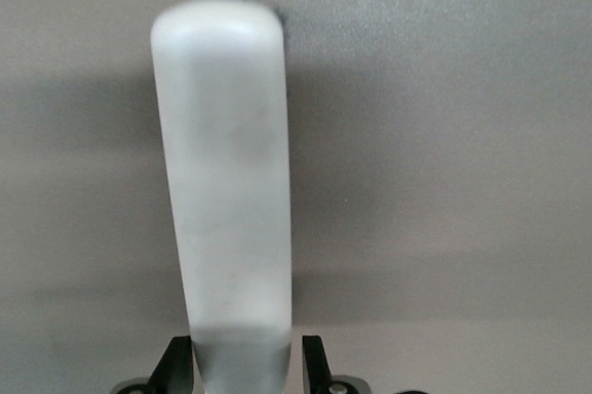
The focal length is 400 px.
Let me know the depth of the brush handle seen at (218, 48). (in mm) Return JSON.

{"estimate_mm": 117}

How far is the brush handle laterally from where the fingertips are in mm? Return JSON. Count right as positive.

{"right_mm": -5}

